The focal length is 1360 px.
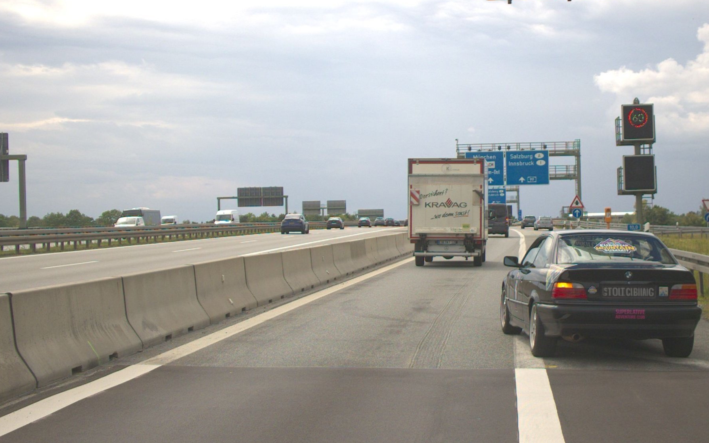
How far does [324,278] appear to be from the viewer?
2862cm

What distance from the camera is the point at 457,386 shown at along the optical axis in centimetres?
1207

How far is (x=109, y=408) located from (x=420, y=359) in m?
4.51

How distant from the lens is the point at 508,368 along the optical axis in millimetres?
13326

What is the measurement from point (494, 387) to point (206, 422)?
3184 mm

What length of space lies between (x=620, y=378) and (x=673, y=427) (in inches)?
111

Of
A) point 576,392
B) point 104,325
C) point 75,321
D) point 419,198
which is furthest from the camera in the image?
point 419,198

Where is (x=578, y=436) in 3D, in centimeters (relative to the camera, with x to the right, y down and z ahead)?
(155, 147, 940)

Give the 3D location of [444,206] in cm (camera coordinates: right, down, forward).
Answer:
(252, -41, 3810)

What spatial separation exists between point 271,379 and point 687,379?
3.83m

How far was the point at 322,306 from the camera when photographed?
73.7 ft

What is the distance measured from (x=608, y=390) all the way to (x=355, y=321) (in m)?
7.83

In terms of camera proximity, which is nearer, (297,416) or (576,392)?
(297,416)

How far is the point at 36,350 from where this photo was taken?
11942 mm

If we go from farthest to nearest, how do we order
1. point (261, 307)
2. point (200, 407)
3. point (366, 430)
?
point (261, 307) → point (200, 407) → point (366, 430)

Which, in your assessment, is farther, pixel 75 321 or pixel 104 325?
pixel 104 325

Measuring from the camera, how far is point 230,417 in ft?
33.5

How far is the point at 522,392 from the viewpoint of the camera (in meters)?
11.6

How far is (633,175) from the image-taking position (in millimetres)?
60538

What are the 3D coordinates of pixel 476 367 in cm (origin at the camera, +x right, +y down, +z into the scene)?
(121, 145, 1350)

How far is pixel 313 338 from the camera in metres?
16.7

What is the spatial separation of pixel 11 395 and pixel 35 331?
118 centimetres

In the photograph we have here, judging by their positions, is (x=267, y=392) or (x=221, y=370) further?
(x=221, y=370)
